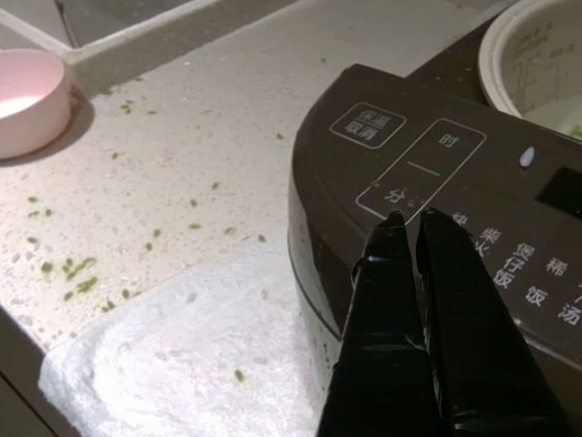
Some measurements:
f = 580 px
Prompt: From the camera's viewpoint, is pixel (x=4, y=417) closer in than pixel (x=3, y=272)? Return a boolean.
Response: false

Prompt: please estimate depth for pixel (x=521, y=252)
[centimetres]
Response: 14.8 cm

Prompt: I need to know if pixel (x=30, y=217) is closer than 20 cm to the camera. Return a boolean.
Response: false

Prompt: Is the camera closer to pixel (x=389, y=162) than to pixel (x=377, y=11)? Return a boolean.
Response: true

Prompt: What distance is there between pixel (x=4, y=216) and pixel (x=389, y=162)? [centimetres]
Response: 40.3 cm

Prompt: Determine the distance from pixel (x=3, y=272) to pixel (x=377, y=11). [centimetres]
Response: 48.7 cm

